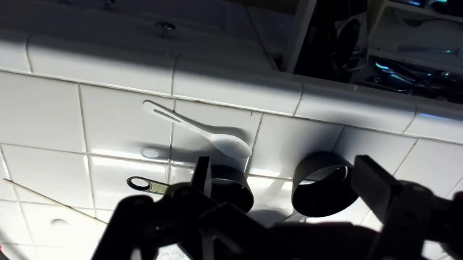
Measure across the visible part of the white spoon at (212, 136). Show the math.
Actual size: about 15.4 cm
Endpoints: (143, 102), (250, 155)
Apparent size = sqrt((250 - 143)^2 + (155 - 102)^2) = 119 px
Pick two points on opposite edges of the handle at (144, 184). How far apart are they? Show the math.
Actual size: about 5.7 cm
Endpoints: (126, 180), (165, 190)
Apparent size = sqrt((165 - 126)^2 + (190 - 180)^2) = 40 px
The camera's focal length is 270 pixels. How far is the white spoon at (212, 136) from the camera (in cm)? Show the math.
Depth = focal length * actual size / apparent size = 270 * 15.4 / 119 = 34.9 cm
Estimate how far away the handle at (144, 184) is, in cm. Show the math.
Depth = focal length * actual size / apparent size = 270 * 5.7 / 40 = 38.5 cm
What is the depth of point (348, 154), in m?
0.380
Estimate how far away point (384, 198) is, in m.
0.128
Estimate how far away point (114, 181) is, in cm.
39.2
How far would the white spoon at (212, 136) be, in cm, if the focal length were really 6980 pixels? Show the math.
Depth = focal length * actual size / apparent size = 6980 * 15.4 / 119 = 903.3 cm
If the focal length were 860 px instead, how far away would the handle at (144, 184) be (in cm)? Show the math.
Depth = focal length * actual size / apparent size = 860 * 5.7 / 40 = 122.5 cm
